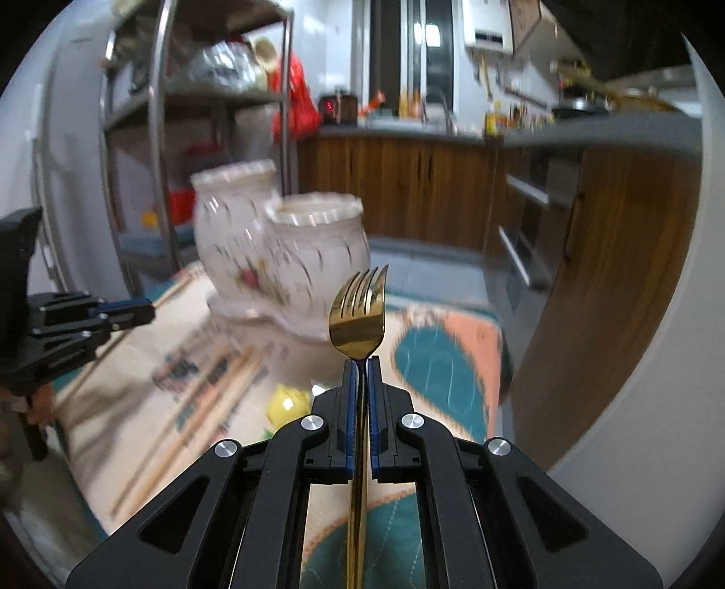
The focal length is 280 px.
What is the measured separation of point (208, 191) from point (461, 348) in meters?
0.26

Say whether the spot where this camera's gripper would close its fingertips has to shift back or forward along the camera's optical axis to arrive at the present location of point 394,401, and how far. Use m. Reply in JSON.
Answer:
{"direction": "back", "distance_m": 0.035}

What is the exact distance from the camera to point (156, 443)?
0.14 meters

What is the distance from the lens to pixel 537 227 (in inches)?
25.89

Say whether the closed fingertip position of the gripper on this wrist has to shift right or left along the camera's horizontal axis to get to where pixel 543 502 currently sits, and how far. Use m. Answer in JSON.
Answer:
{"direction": "right", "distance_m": 0.043}

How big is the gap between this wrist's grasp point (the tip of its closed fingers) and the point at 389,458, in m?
0.06

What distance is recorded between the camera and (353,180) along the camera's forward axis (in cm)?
156.9

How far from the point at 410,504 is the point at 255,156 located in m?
1.27

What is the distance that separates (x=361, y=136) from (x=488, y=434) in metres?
1.62

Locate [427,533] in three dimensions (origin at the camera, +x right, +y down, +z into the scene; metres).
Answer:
(0.015, 0.055, 0.047)

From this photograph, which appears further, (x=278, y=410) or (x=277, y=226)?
(x=277, y=226)

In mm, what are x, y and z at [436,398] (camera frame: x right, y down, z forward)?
(55, 74, 196)

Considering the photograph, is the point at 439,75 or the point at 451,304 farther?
the point at 439,75

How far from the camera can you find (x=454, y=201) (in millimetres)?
1464

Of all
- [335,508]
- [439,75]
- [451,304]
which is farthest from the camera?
[439,75]

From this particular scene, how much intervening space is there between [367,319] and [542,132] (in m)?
0.74

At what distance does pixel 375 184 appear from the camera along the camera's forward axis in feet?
5.08

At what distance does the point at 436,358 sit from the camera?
0.769 ft

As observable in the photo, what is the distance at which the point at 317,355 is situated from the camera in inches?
9.46

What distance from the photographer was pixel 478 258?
158.4cm

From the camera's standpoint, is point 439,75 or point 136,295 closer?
point 136,295

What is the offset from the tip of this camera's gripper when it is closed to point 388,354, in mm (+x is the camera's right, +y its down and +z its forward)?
(21, 12, 112)

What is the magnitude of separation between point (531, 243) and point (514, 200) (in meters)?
0.31

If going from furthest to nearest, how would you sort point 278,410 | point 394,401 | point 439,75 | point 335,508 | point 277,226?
1. point 439,75
2. point 277,226
3. point 278,410
4. point 335,508
5. point 394,401

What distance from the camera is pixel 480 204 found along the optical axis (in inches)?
55.94

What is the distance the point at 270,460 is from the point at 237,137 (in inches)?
48.32

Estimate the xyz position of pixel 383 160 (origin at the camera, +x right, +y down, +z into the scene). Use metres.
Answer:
(0.115, -0.797, 1.463)
